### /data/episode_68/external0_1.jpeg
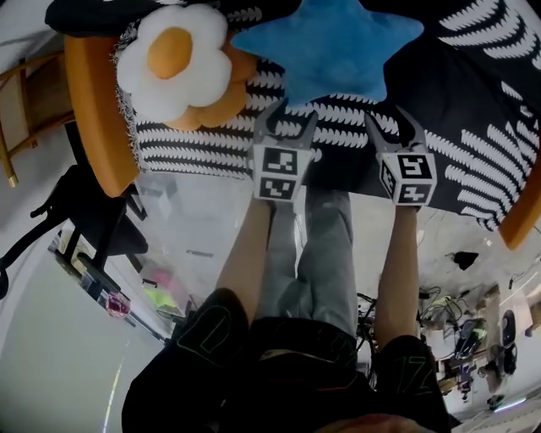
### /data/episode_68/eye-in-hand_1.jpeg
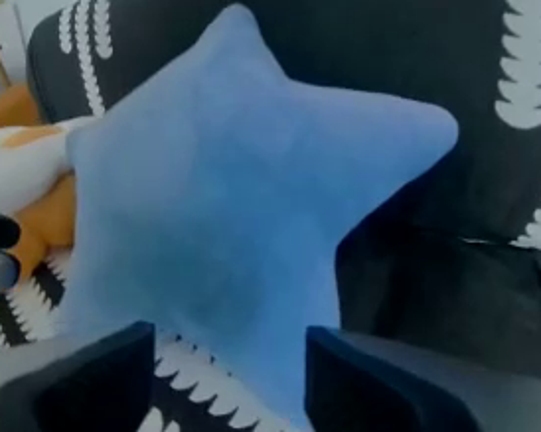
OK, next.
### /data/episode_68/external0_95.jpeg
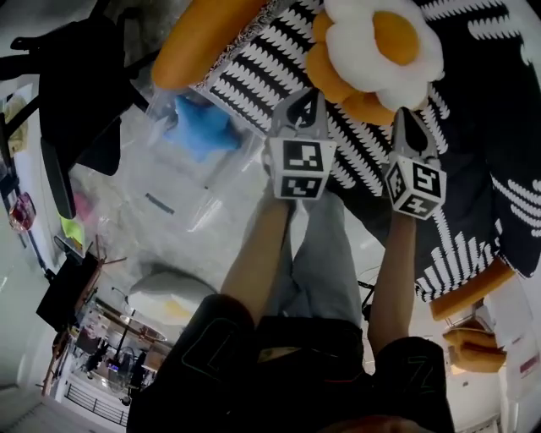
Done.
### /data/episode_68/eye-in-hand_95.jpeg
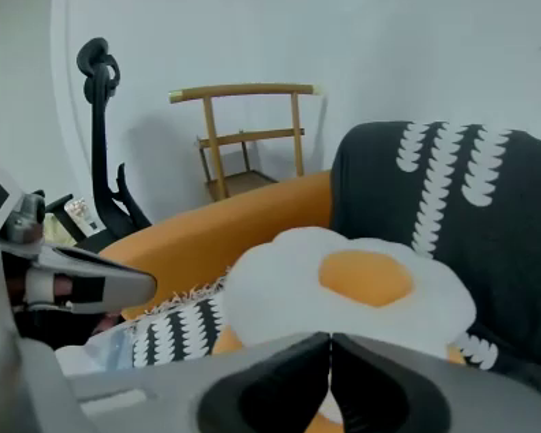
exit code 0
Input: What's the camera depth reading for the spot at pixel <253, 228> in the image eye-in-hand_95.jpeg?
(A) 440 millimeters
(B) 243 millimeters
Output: (A) 440 millimeters
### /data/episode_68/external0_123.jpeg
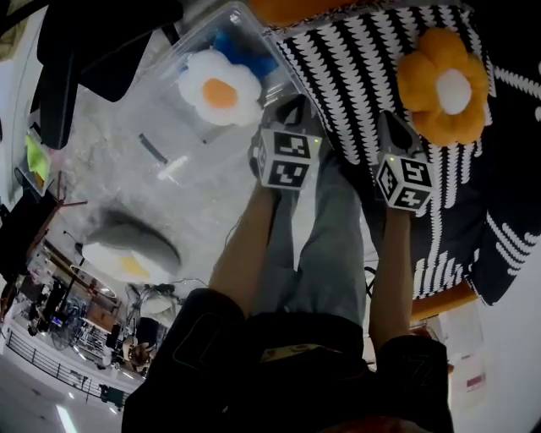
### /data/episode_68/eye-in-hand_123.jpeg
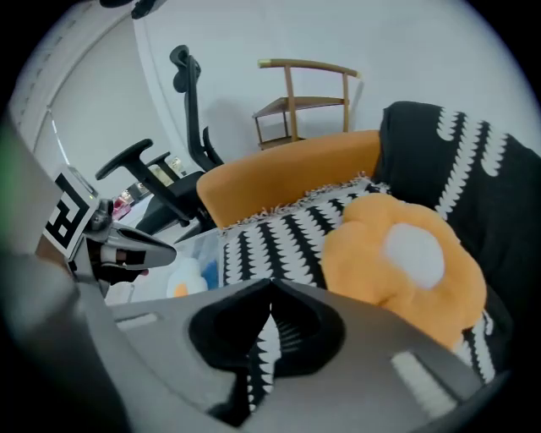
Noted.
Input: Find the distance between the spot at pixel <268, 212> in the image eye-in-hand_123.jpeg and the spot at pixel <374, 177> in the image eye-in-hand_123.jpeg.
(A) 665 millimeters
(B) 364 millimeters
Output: (B) 364 millimeters
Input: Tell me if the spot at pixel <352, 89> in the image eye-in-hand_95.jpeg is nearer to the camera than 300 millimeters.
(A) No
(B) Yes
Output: (A) No
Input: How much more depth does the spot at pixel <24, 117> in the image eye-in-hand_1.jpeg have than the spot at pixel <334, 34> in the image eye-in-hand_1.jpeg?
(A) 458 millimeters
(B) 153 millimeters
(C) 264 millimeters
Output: (C) 264 millimeters
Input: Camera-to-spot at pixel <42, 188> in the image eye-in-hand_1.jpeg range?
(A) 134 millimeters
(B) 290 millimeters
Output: (B) 290 millimeters
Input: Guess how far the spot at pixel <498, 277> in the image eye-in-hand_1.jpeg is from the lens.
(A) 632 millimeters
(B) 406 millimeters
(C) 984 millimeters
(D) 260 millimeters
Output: (D) 260 millimeters
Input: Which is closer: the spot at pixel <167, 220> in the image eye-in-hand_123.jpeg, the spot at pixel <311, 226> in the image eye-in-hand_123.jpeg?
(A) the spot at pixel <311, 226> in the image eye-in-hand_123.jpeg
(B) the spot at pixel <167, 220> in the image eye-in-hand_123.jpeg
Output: (A) the spot at pixel <311, 226> in the image eye-in-hand_123.jpeg
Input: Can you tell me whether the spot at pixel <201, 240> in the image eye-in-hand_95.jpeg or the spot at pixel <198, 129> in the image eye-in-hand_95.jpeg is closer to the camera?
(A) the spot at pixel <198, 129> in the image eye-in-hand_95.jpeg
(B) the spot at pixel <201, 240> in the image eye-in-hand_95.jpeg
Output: (B) the spot at pixel <201, 240> in the image eye-in-hand_95.jpeg
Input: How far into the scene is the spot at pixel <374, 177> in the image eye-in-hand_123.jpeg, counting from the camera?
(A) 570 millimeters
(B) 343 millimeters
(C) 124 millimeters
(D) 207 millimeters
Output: (B) 343 millimeters
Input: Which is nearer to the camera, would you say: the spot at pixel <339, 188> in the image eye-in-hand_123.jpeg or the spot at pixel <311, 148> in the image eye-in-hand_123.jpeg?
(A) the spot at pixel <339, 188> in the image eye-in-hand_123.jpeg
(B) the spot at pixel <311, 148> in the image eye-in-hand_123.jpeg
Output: (B) the spot at pixel <311, 148> in the image eye-in-hand_123.jpeg
